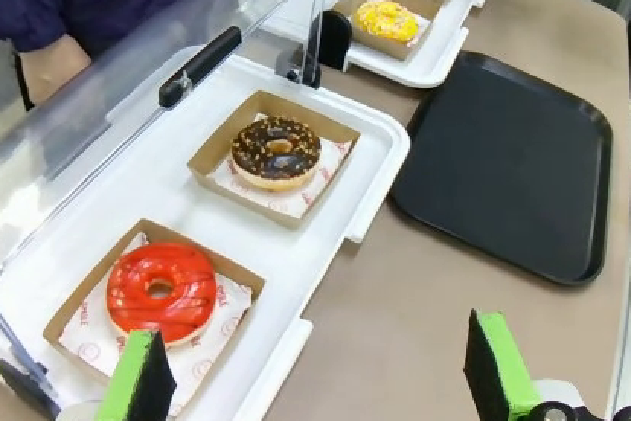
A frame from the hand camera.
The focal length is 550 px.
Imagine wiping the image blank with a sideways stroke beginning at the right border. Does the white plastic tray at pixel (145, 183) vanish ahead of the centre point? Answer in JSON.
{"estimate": "no"}
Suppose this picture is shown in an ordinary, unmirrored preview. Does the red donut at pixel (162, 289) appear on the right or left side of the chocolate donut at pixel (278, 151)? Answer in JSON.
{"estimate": "left"}
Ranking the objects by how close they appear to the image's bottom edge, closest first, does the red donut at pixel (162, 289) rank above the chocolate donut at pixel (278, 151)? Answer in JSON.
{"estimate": "yes"}
